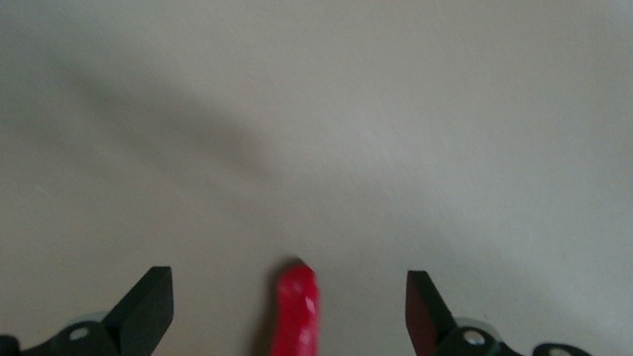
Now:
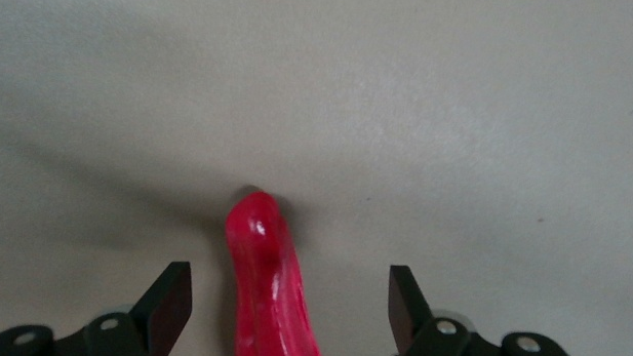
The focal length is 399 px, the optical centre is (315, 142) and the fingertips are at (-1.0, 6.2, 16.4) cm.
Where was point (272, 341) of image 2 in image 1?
out of view
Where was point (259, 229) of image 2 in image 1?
[300, 290]
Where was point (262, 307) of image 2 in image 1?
[291, 344]
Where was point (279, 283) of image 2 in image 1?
[306, 330]
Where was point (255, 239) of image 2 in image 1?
[296, 296]
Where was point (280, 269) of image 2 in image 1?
[308, 320]
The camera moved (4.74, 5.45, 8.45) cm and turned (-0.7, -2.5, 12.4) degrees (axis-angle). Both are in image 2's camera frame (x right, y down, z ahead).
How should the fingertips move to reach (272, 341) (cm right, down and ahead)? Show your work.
In image 1: out of view, so can't triangulate
Depth by eye: about 17.3 cm
Right of the camera = (x - centre x) * depth / focal length = (272 - 315) * 17.3 / 399 = -1.9 cm
Down from the camera = (y - centre y) * depth / focal length = (341 - 142) * 17.3 / 399 = 8.6 cm
Offset = (right, down, depth) - fingertips = (-1.9, 8.6, 17.3) - (-1.0, 6.2, 16.4) = (-0.9, 2.4, 0.9) cm
Between the fingers? no
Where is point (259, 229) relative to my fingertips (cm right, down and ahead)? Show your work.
In image 1: (300, 290)
Lens distortion: small
With the camera's turn undone = (300, 290) rotated by (0.7, 2.5, -12.4) degrees = (349, 283)
Shift in x = 349 - 259 = 90 px
Pixels from centre = 349 - 315 = 34 px
Depth = (focal length * move right - pixels from centre * move ahead) / shift = (399 * 4.74 - 34 * 8.45) / 90 = (1891.26 - 287.3) / 90 = 1603.96 / 90 = 17.8 cm
Right of the camera = (x - centre x) * depth / focal length = (259 - 315) * 17.8 / 399 = -2.5 cm
Down from the camera = (y - centre y) * depth / focal length = (229 - 142) * 17.8 / 399 = 3.9 cm
Offset = (right, down, depth) - fingertips = (-2.5, 3.9, 17.8) - (-1.0, 6.2, 16.4) = (-1.5, -2.3, 1.4) cm
Between the fingers? no
